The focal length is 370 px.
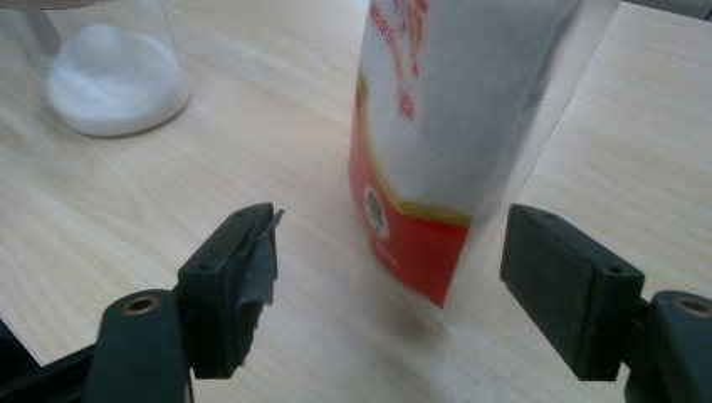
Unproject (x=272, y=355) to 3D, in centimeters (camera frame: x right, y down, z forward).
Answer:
(-3.2, 6.0, 14.1)

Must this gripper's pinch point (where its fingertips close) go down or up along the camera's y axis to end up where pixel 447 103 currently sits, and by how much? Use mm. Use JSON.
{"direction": "up", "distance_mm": 29}

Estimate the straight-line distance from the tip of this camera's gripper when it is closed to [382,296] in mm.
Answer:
57

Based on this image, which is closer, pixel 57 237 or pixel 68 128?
pixel 57 237

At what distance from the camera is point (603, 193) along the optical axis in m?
0.201

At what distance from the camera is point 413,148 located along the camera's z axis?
10.1 cm

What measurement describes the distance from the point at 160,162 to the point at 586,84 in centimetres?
30.4

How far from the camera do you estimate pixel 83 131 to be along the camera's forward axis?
0.722 feet

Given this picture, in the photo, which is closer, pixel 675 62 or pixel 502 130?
pixel 502 130

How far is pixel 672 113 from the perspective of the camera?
0.837ft

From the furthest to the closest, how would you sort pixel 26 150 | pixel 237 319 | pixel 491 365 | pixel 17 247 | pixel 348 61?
pixel 348 61
pixel 26 150
pixel 17 247
pixel 491 365
pixel 237 319

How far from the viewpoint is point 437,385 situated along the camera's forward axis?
0.134 metres

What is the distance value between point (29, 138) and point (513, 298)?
289mm

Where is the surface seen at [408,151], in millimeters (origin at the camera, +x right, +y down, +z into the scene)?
(15, -14, 103)

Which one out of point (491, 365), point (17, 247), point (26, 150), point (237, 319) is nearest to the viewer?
point (237, 319)

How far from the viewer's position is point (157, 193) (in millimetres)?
195

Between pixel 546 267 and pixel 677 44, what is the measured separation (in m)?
0.378

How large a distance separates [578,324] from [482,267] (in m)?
0.096

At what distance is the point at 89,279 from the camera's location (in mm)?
161

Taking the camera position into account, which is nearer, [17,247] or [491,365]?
[491,365]

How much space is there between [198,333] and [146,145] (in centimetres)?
19.0

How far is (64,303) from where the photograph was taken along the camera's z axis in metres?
0.153

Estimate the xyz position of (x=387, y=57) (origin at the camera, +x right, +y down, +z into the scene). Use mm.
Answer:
(8, -36, 92)

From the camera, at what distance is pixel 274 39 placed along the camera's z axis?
31.7 centimetres

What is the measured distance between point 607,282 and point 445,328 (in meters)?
0.091

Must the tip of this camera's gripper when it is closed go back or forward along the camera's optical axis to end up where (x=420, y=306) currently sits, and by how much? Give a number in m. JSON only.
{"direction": "forward", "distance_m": 0.042}

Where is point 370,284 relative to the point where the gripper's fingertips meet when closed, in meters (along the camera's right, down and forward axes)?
(-0.002, 0.030, 0.049)
